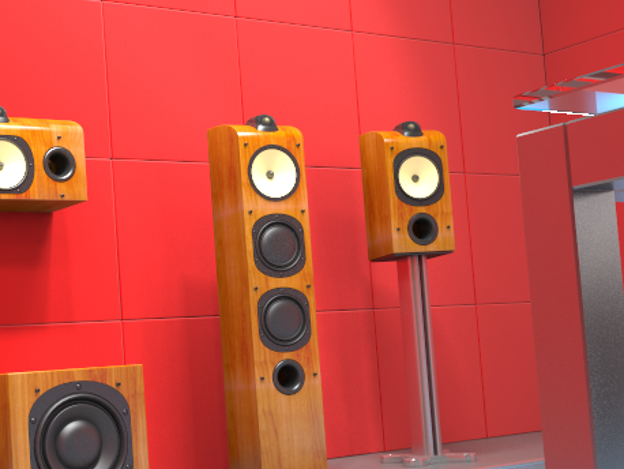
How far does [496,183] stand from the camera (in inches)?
186

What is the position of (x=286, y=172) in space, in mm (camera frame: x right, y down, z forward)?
(-73, -176, 3460)

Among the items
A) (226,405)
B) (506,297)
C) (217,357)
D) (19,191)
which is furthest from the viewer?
(506,297)

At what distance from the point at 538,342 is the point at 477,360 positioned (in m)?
4.14

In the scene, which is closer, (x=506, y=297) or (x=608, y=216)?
(x=608, y=216)

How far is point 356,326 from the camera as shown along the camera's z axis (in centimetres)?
421

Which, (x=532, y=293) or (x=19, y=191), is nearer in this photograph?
(x=532, y=293)

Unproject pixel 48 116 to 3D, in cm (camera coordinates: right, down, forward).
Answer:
(-79, -35, 361)

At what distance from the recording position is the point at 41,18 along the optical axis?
3.64 metres

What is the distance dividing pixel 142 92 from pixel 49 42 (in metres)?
0.34

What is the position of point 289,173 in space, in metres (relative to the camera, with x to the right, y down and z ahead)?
(-0.07, -0.17, 3.46)

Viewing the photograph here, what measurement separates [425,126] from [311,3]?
0.64 metres

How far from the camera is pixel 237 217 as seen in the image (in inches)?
134

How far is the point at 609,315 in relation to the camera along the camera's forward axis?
0.45 meters

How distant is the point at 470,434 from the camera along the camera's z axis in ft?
14.7

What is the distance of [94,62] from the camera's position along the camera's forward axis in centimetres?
372

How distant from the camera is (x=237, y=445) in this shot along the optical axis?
3445mm

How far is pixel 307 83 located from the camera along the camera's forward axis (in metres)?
4.22

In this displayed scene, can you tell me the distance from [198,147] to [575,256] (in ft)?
11.5

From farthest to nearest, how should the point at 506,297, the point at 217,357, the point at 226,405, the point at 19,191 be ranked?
1. the point at 506,297
2. the point at 217,357
3. the point at 226,405
4. the point at 19,191

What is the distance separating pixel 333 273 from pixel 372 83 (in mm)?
727

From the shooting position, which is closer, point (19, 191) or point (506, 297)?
point (19, 191)

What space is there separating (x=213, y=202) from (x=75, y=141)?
447mm
